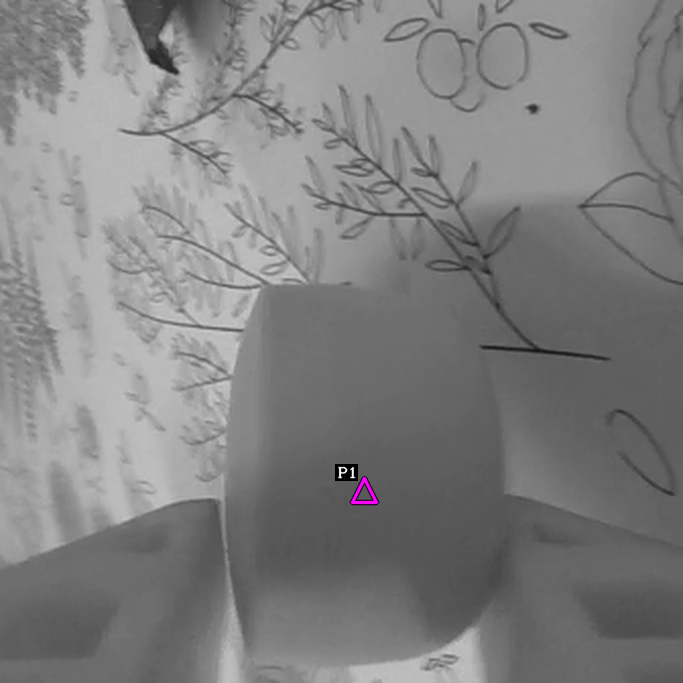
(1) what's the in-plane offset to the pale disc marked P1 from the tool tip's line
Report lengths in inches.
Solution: 0.0 inches to the right, 0.7 inches up
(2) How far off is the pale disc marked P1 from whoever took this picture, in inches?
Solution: 2.9 inches
